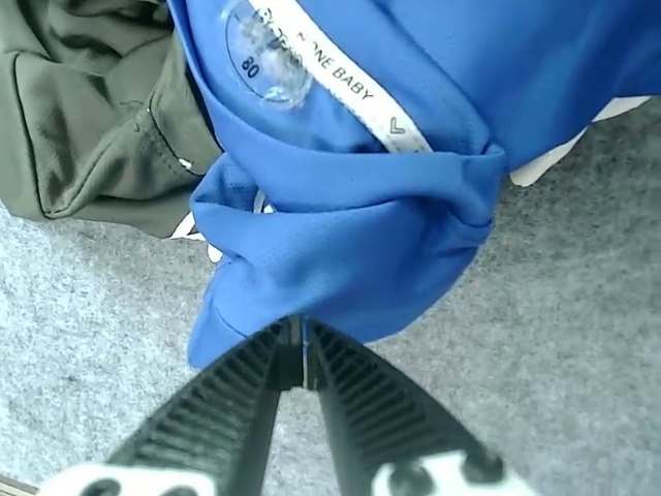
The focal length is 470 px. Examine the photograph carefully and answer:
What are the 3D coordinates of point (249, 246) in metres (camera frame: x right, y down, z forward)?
(-0.021, -0.001, 0.123)

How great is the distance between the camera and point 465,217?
126 millimetres

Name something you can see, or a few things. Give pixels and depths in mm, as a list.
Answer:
- olive-green garment (94, 115): 174 mm
- blue shirt (341, 207): 119 mm
- white scrap (537, 169): 173 mm

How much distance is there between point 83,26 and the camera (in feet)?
0.59

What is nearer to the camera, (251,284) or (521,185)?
(251,284)

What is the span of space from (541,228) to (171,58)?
0.15 metres

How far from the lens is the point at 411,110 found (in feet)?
0.41

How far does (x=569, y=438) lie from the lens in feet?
0.66

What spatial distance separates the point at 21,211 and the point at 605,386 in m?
0.24

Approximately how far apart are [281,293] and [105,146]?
0.08m

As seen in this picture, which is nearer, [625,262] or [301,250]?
[301,250]

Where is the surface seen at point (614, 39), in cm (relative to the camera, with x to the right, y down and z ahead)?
(7.6, -5.5, 12.3)

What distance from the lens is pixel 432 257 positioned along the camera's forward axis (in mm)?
134

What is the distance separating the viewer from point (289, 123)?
12.8cm

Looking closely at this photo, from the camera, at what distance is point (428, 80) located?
126 mm

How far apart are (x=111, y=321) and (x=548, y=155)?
217mm

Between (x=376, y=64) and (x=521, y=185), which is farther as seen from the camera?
(x=521, y=185)

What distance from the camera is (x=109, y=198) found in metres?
0.18
